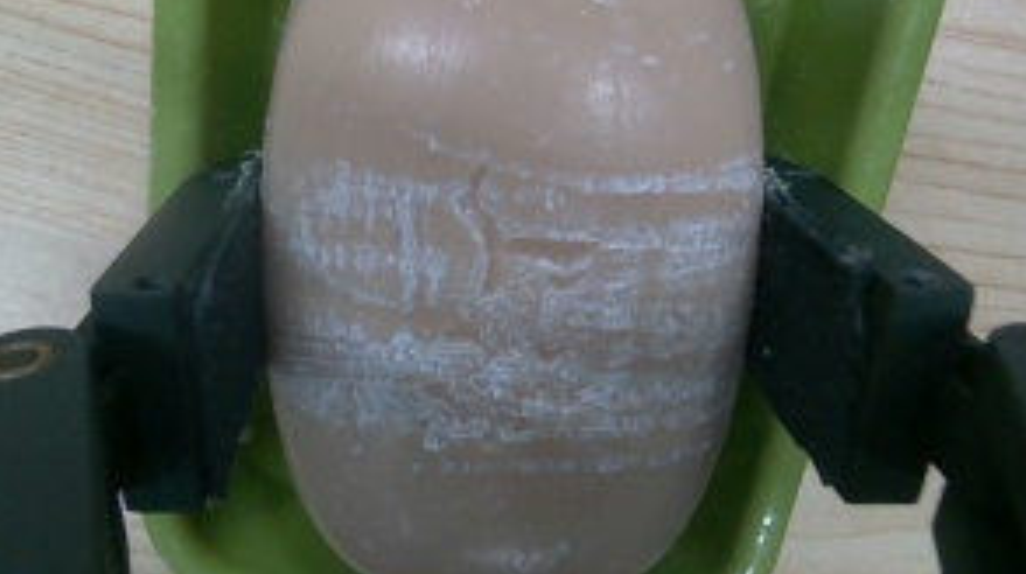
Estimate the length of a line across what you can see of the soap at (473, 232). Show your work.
Real size ≈ 5.2 cm
Opposite edges: (264, 232), (754, 232)
Apparent size = 754 − 264 = 490 px
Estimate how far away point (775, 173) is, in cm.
9.6
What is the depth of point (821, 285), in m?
0.074
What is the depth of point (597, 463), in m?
0.080
